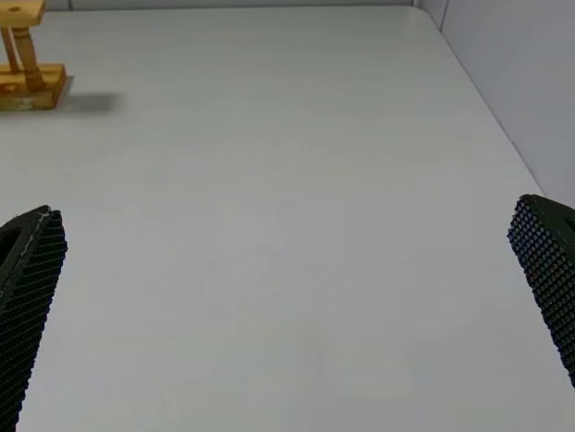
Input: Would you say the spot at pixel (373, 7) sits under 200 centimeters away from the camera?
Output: yes
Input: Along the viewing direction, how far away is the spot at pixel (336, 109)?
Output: Approximately 59.3 centimeters.
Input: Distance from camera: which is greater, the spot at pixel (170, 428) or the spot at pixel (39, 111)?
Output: The spot at pixel (39, 111), I'd say.
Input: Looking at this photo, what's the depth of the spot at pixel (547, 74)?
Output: The spot at pixel (547, 74) sits about 51.3 centimeters away.
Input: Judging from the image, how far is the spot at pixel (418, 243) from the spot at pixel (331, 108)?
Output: My estimate is 20.4 centimeters.
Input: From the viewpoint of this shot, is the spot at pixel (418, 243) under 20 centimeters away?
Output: no
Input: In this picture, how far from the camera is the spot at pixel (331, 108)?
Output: I'd say 59.2 centimeters.
